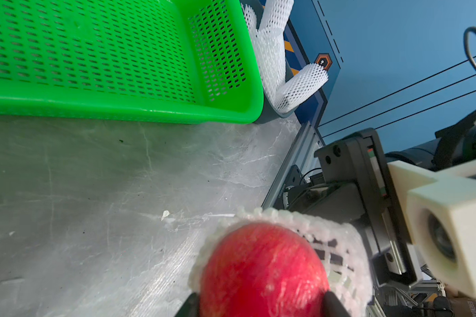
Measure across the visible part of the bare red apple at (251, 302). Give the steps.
Physical size: about 4.5 cm
Opposite edges: (200, 302), (321, 302)
Size in pixels = 321 - 200 = 121 px
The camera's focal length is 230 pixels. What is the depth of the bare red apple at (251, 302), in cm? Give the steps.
Depth = focal length * physical size / size in pixels = 230 * 4.5 / 121 = 8.6 cm
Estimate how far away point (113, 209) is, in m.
0.235
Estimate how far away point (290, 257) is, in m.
0.086
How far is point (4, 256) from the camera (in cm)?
17.1
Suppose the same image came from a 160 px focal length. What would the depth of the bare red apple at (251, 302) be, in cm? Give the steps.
Depth = focal length * physical size / size in pixels = 160 * 4.5 / 121 = 6.0 cm
